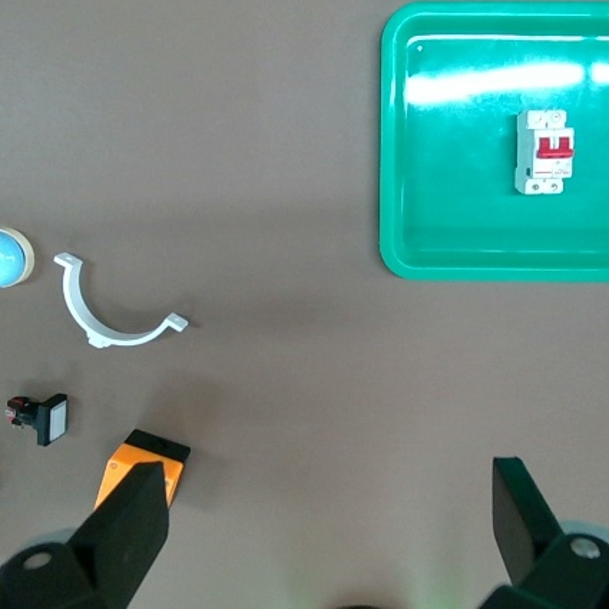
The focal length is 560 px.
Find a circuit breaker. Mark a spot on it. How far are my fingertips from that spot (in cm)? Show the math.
Where the fingertips would meet: pixel (329, 469), depth ~ 16.4 cm
Circuit breaker: pixel (545, 142), depth ~ 49.4 cm
Forward = object depth - fingertip depth = 49.4 - 16.4 = 33.0 cm
Right of the fingertips ~ 17.1 cm
Down from the fingertips ~ -17.1 cm
Total distance = sqrt(forward**2 + right**2 + down**2) = sqrt(33.0**2 + 17.1**2 + (-17.1)**2) = 40.9 cm
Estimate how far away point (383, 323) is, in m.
0.61
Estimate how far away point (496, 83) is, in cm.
54.6
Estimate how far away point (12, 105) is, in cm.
56.1
